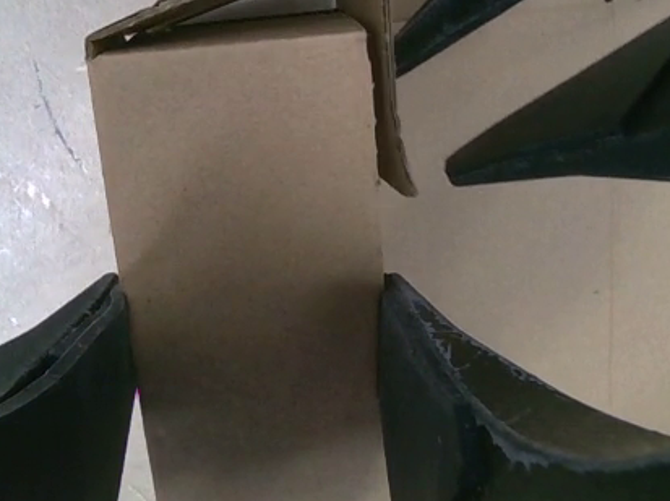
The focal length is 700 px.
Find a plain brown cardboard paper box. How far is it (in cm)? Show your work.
Position in the image: (237, 166)
Edges: (119, 273), (380, 240)
Size in the image = √((380 - 119)² + (273 - 240)²) = 263 px
Actual size ≈ 4.9 cm
Depth = focal length × actual size / size in the image = 700 × 4.9 / 263 = 13.0 cm
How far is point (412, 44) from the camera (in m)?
0.14
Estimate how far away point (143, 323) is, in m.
0.13
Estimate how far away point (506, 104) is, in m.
0.23
